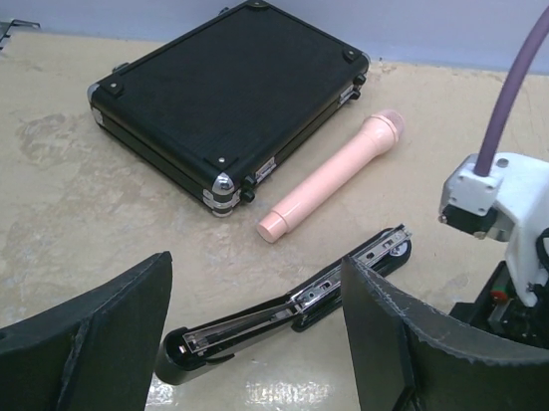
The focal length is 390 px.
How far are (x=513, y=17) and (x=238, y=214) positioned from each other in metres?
0.533

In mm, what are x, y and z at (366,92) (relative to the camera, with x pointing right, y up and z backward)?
(133, 165, -561)

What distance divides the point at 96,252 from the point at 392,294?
0.343 meters

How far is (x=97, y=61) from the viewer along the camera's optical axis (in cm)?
53.6

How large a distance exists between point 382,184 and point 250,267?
0.630ft

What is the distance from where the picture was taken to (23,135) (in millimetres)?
449

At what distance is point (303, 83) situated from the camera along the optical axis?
460 mm

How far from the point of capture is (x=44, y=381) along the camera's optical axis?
0.066 metres

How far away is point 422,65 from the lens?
61.5 cm

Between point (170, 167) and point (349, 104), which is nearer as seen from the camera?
point (170, 167)

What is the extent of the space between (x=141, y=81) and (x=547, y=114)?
1.907 ft

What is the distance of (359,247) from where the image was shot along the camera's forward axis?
390 millimetres

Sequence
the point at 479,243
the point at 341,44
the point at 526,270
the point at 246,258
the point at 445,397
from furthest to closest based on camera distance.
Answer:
1. the point at 341,44
2. the point at 479,243
3. the point at 246,258
4. the point at 526,270
5. the point at 445,397

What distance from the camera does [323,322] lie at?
362 mm

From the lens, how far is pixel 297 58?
1.598 ft

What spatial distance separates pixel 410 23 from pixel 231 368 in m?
0.554

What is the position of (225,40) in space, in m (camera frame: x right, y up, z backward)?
(-0.062, 0.211, -0.491)

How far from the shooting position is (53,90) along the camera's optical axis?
49.5 cm

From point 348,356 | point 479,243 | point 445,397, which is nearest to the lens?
point 445,397

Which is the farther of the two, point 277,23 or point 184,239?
point 277,23

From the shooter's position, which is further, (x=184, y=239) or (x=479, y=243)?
(x=479, y=243)

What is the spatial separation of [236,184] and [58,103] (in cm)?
27.8

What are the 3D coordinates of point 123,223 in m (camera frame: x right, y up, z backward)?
(-0.155, -0.018, -0.398)
